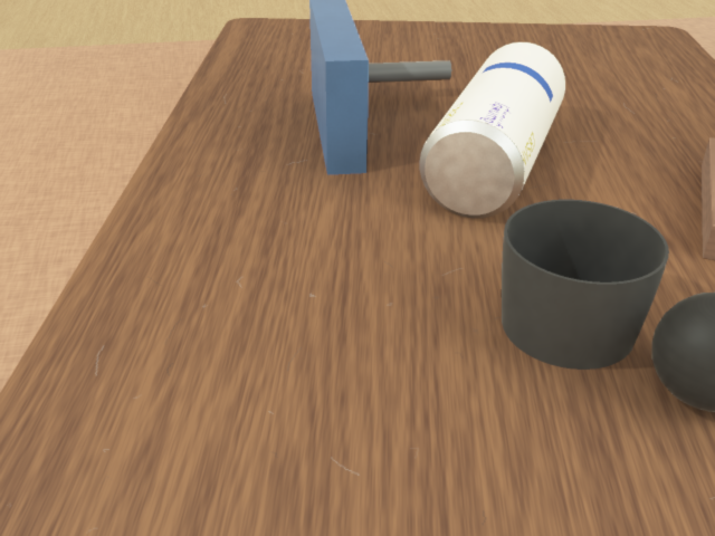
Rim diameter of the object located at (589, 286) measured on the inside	60 mm
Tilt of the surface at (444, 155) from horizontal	90 deg
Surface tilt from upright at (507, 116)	63 deg
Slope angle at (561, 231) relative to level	86 deg
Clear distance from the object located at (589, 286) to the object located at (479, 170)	48 mm
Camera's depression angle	34 deg
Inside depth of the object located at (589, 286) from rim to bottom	38 mm
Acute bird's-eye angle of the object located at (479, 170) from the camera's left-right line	69 deg
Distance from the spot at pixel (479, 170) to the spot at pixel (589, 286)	117 mm
